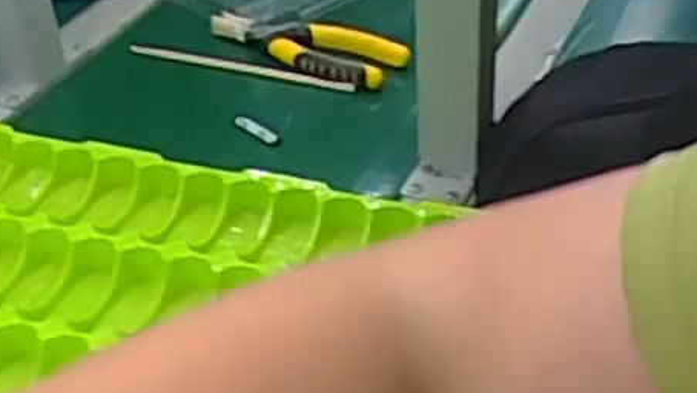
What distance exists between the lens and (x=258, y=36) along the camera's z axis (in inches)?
31.59

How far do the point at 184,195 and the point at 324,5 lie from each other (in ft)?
0.855

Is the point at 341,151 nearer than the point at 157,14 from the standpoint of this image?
Yes

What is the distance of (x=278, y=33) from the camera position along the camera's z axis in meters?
0.785

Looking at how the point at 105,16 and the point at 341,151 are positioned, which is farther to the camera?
the point at 105,16

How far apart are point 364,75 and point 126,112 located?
0.177 m

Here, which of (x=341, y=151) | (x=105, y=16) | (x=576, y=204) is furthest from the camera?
(x=105, y=16)

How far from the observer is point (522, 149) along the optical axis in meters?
0.598

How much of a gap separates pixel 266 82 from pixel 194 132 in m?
0.068

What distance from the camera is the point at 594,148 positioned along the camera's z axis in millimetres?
584

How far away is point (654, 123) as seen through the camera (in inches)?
22.84

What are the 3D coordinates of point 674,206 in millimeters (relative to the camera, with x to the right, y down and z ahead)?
(89, 3, 278)

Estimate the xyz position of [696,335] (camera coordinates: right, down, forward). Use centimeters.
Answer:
(9.0, 3.6, 26.4)

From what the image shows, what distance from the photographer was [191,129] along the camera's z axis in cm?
75.9

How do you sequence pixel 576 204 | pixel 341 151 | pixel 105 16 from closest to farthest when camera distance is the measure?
pixel 576 204
pixel 341 151
pixel 105 16

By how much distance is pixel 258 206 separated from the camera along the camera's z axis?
636 mm

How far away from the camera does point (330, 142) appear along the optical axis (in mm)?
758

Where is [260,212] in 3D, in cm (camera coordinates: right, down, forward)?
(-5.4, 1.0, 63.6)

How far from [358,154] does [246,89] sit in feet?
0.324

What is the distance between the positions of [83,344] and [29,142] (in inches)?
7.35

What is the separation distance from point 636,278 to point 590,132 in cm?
31.5

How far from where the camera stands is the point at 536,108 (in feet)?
2.026
